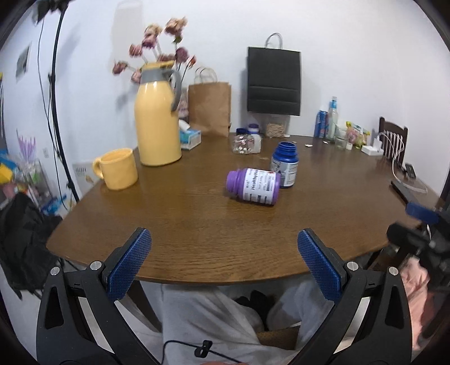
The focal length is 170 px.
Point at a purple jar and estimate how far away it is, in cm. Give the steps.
Pixel: (252, 184)
Opposite edges: (226, 180), (278, 189)
Apparent size = sqrt((278 - 226)**2 + (189 - 180)**2) = 53 px
Actual size ~ 9.9 cm
Distance = focal length * actual size / apparent size = 170 * 9.9 / 53 = 31.8 cm
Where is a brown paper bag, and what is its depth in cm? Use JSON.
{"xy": [208, 99], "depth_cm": 75.0}
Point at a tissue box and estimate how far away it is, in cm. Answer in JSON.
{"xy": [189, 138], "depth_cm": 60.1}
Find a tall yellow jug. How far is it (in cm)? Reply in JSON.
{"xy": [157, 103], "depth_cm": 41.2}
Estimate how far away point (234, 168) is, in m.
0.482
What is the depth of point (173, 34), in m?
0.436
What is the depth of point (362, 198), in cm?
34.1
